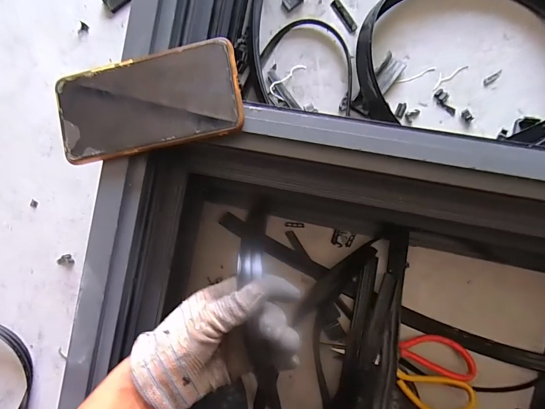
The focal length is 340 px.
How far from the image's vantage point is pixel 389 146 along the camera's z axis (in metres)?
0.292

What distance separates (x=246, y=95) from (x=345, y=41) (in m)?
0.159

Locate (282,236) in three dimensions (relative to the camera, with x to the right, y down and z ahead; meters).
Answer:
(0.013, 0.050, 0.511)

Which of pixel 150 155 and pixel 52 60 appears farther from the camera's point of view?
pixel 52 60

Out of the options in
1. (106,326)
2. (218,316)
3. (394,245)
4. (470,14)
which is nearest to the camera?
(218,316)

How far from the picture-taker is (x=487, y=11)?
54.1 centimetres

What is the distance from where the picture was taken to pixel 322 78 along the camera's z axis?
527mm

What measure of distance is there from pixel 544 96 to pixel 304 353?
1.591 feet

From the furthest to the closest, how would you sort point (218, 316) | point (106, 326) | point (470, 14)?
1. point (470, 14)
2. point (106, 326)
3. point (218, 316)

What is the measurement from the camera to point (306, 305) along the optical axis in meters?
0.500

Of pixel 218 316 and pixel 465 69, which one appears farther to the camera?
pixel 465 69

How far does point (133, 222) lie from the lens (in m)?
0.296

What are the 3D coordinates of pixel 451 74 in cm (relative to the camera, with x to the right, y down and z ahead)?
(24.5, -17.8, 52.5)

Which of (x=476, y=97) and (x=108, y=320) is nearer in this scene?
(x=108, y=320)

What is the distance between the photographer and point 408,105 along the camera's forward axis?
521 mm

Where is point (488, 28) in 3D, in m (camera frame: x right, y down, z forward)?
(0.295, -0.241, 0.536)

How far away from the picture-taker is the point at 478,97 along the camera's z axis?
0.520 m

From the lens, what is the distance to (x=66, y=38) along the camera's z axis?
1.805 feet

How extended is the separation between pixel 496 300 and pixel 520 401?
144 mm

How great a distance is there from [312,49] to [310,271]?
327 mm

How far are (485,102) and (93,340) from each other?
571mm

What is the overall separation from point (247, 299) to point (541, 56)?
0.532m

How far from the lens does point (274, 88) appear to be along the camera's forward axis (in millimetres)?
525
